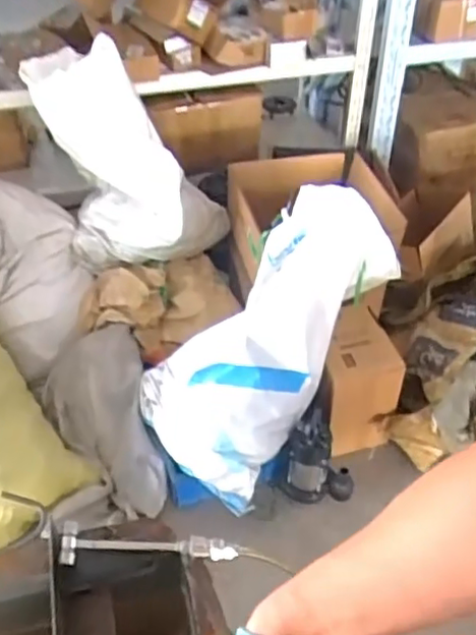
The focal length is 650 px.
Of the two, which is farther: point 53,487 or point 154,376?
point 154,376

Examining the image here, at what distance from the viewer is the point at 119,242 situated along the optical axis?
1744mm

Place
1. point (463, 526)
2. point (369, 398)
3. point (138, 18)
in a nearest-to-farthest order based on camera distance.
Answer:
1. point (463, 526)
2. point (369, 398)
3. point (138, 18)

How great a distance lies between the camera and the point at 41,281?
169.9 centimetres

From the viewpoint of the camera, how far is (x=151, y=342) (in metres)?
1.753

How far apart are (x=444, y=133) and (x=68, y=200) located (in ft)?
4.247

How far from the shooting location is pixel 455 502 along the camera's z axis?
42.9 cm

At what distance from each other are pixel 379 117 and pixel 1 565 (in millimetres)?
1857

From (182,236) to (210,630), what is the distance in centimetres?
122.6

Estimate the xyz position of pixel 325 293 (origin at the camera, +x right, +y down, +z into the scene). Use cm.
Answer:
(19.1, -5.2, 140.3)

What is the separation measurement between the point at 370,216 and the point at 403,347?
1.550 ft

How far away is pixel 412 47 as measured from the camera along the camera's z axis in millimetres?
2018

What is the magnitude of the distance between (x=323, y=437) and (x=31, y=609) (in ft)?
2.743

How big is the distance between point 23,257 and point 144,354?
1.322ft

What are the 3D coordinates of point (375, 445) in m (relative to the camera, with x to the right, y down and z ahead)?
(0.345, 0.320, 1.614)

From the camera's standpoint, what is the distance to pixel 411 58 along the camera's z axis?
2.033 m

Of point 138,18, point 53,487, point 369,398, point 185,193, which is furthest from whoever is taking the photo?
point 138,18

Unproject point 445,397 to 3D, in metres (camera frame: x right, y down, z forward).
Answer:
(0.498, 0.191, 1.544)

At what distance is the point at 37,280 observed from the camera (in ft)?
5.555

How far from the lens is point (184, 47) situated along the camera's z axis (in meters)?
1.875

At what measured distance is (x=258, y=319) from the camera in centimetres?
140.8

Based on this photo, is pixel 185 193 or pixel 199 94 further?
pixel 199 94

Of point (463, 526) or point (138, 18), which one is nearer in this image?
point (463, 526)
